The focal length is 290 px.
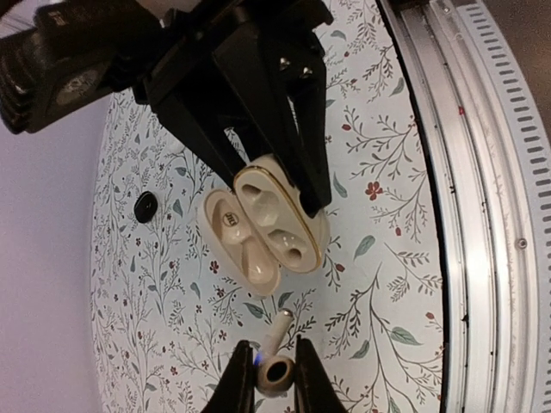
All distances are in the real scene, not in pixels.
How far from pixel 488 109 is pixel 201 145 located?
27.5cm

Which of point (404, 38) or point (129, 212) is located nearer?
point (404, 38)

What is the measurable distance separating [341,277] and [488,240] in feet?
0.496

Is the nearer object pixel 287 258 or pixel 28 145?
pixel 287 258

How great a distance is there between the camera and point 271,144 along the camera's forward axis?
0.114m

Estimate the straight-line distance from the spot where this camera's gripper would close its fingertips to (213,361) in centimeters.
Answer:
32.3

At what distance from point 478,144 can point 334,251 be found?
18.4 centimetres

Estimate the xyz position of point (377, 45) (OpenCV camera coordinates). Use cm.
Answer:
(12.7, -19.2, 30.8)

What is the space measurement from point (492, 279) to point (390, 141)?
17.1 centimetres

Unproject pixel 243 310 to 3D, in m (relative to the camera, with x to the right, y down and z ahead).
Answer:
(-0.037, 0.133, 0.346)

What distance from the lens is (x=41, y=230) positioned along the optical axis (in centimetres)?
53.5

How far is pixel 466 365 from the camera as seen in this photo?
7.98 inches

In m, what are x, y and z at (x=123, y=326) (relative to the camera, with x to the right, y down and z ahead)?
(-0.292, 0.242, 0.489)

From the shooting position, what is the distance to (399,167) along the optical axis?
0.905ft

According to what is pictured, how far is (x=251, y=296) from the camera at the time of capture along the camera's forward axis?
34.3 cm

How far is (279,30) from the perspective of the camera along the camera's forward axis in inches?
4.24

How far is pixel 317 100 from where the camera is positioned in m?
0.138

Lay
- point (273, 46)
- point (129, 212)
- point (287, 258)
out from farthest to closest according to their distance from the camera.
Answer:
1. point (129, 212)
2. point (287, 258)
3. point (273, 46)

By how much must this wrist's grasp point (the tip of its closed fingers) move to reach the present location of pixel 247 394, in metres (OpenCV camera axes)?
(-0.007, -0.004, -0.031)

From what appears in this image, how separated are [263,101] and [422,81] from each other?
0.827 ft

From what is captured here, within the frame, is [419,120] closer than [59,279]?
Yes

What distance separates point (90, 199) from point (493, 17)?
86.8 cm

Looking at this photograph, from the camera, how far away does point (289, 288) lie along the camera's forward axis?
31.8 centimetres

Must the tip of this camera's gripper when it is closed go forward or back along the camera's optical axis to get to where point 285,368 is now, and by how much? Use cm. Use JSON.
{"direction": "back", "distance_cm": 1.9}

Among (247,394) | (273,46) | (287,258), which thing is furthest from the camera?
(287,258)

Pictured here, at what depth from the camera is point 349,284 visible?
283mm

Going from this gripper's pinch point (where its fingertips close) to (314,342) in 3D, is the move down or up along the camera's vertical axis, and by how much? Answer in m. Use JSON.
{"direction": "down", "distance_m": 0.098}
